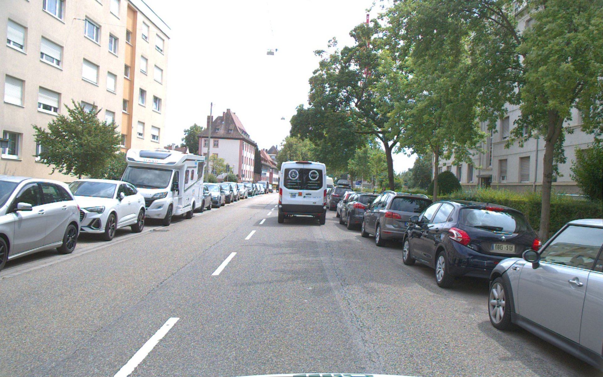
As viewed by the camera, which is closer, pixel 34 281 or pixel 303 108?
pixel 34 281

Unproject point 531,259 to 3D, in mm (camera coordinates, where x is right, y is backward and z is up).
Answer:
(2346, -5285, -733)

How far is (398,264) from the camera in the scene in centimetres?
1114

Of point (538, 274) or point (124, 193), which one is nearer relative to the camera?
point (538, 274)

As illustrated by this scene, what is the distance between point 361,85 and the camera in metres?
42.8

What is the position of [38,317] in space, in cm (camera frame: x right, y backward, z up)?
(-313, -592, -147)

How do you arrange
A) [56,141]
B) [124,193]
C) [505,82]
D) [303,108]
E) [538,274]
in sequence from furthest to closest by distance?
1. [303,108]
2. [56,141]
3. [505,82]
4. [124,193]
5. [538,274]

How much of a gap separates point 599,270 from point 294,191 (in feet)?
52.0

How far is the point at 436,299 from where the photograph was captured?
738cm

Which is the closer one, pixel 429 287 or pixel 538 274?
pixel 538 274

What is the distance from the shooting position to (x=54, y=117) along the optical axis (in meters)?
30.8

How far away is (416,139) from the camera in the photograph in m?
26.2

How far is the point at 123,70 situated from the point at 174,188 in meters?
25.2

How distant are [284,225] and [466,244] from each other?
1200cm

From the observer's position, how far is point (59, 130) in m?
26.9

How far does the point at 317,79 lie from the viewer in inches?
1464

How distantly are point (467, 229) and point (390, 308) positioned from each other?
246 cm

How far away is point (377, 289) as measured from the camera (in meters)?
7.88

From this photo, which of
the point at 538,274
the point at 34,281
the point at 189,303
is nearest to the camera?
the point at 538,274

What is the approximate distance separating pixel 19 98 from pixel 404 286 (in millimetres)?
26367

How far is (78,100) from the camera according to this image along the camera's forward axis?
110 ft

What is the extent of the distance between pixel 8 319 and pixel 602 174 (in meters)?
17.3

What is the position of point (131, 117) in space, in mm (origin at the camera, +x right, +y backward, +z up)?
(-14894, -43119, 5522)
